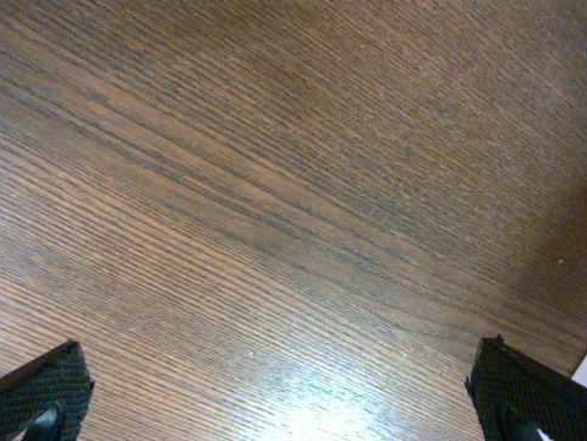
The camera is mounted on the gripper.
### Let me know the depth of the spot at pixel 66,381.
Its depth is about 85 mm.

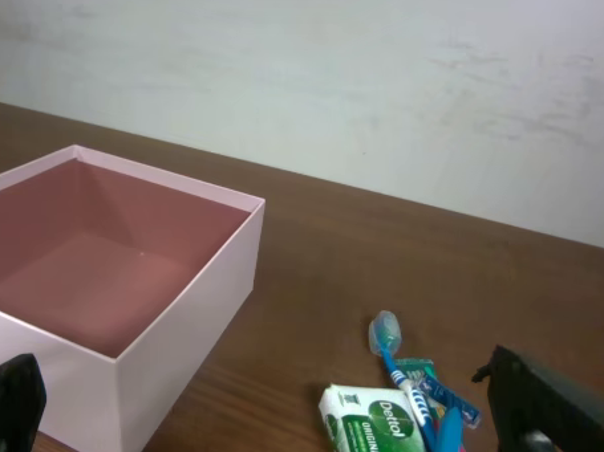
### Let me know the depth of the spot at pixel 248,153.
Its depth is about 646 mm.

